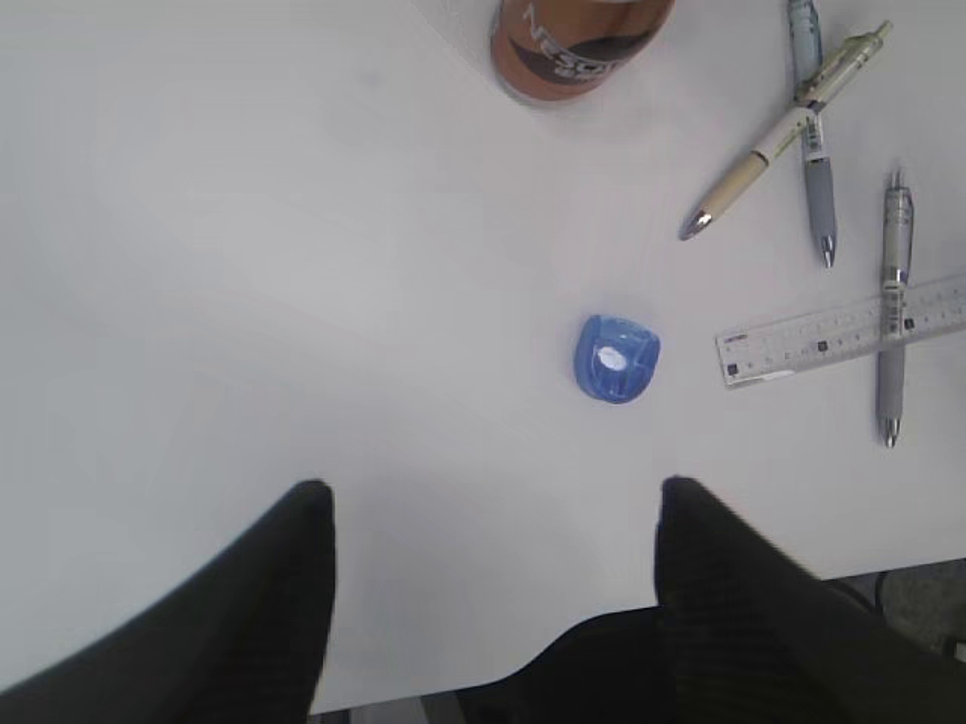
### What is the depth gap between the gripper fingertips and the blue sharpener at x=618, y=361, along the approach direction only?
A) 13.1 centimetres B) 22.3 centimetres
B) 22.3 centimetres

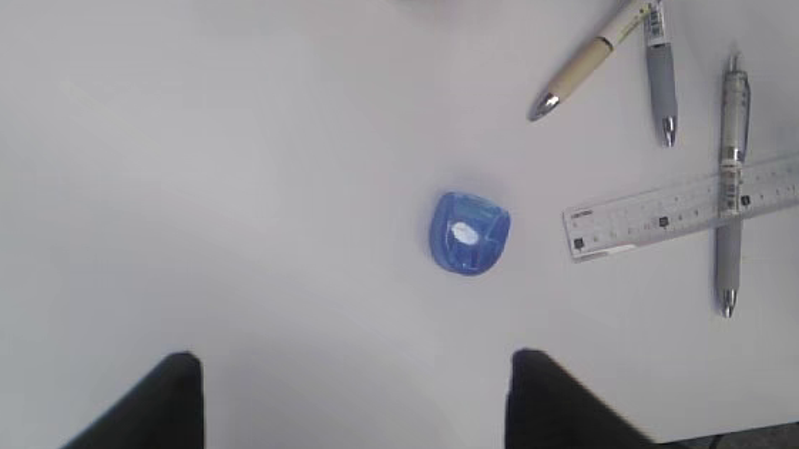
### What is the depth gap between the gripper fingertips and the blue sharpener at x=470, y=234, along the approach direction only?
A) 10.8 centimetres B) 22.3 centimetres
B) 22.3 centimetres

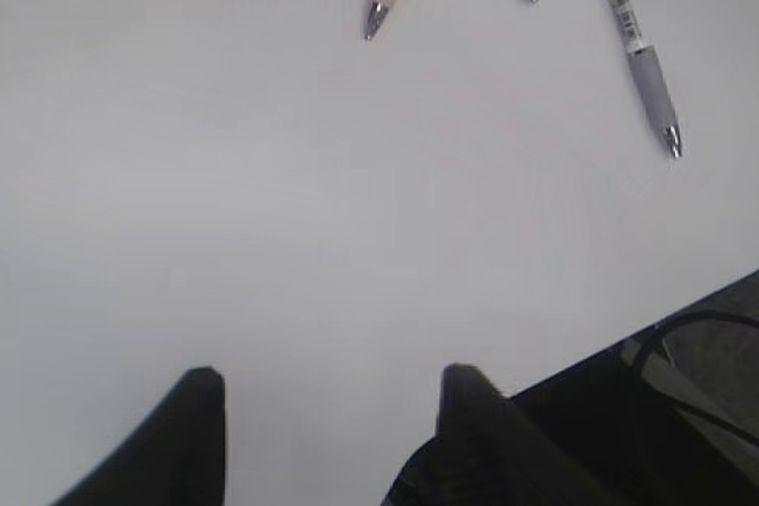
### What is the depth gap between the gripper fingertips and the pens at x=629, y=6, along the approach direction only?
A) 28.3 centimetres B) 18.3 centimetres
A) 28.3 centimetres

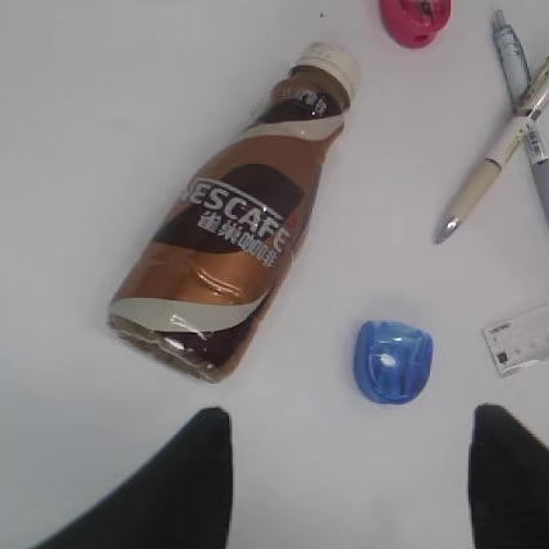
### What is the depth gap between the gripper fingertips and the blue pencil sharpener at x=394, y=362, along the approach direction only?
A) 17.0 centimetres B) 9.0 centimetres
A) 17.0 centimetres

